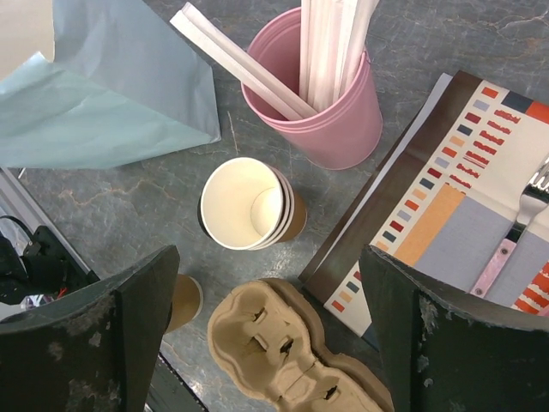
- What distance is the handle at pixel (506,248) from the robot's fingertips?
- around 11.3 in
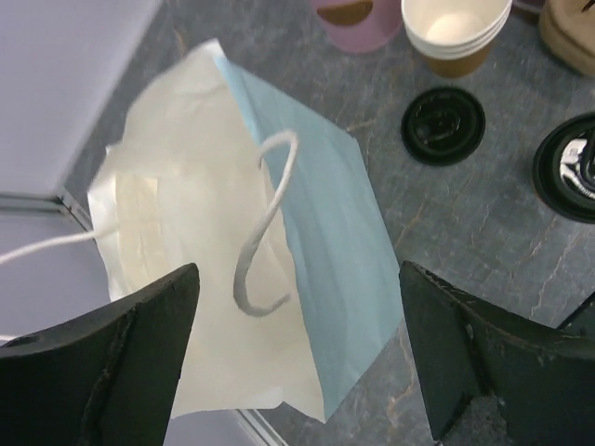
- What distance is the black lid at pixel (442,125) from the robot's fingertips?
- around 12.6 in
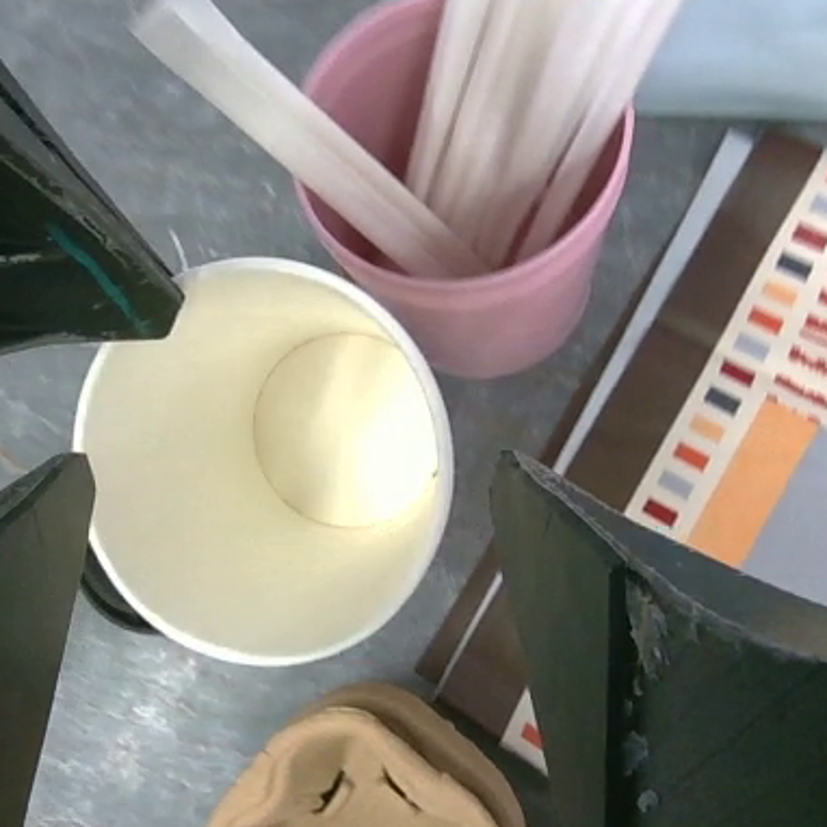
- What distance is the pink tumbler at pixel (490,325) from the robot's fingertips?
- around 6.8 in
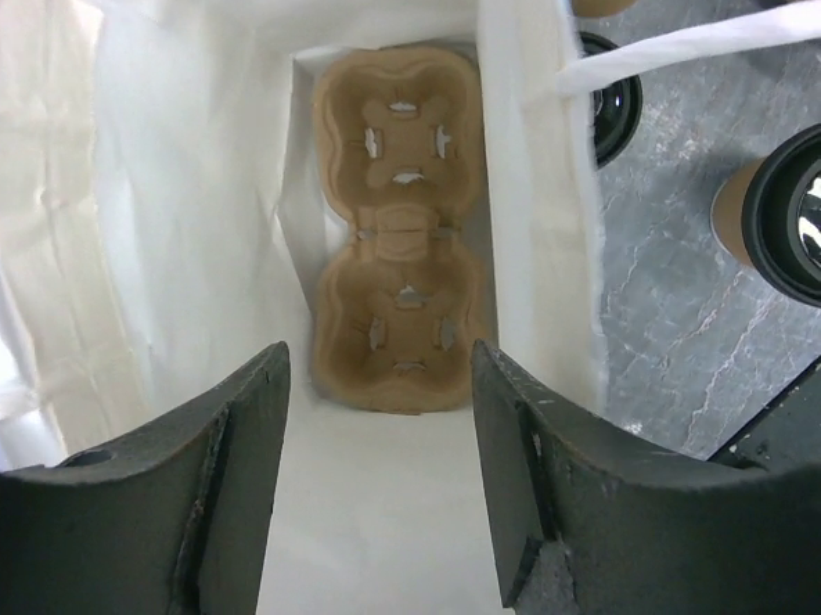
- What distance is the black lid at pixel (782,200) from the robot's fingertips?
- around 8.3 in
